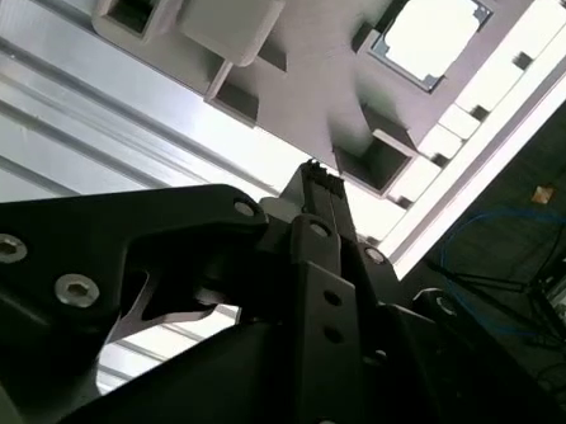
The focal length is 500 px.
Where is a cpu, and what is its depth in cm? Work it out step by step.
Pixel: (429, 26)
Opposite edges: (400, 9), (461, 50)
Apparent size = sqrt((461 - 400)^2 + (50 - 9)^2) = 73 px
Real size ≈ 4.4 cm
Distance from the camera = focal length * real size / apparent size = 500 * 4.4 / 73 = 30.1 cm
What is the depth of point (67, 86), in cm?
32.4
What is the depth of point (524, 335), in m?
1.54
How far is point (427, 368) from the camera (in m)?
0.09
